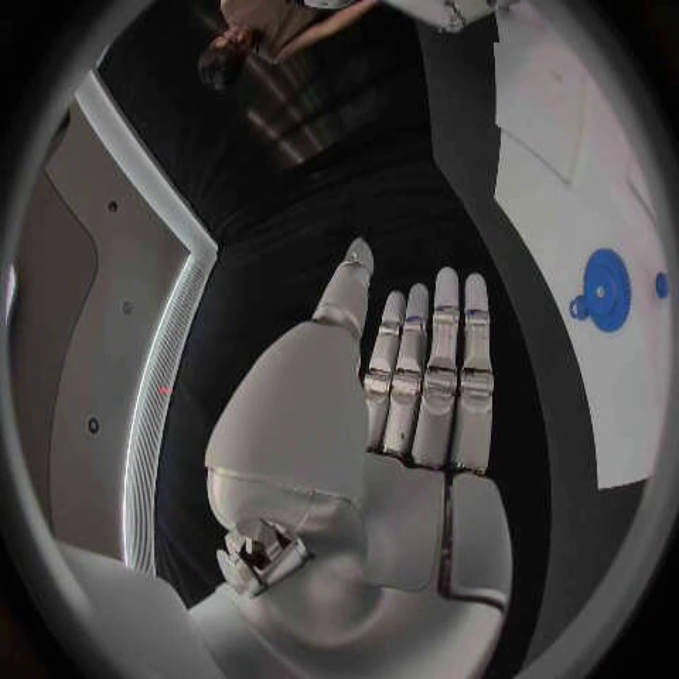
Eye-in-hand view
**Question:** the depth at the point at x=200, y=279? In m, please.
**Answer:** Its depth is about 1.357 meters.

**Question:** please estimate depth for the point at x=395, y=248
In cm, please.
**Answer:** Around 75.4 centimeters.

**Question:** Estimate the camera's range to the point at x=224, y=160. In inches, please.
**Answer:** Its depth is about 38.1 inches.

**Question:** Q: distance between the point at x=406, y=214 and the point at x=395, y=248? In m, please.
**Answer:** ~0.181 meters

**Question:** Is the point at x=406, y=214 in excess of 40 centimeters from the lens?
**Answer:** yep

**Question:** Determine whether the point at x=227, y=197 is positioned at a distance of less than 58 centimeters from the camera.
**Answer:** nope

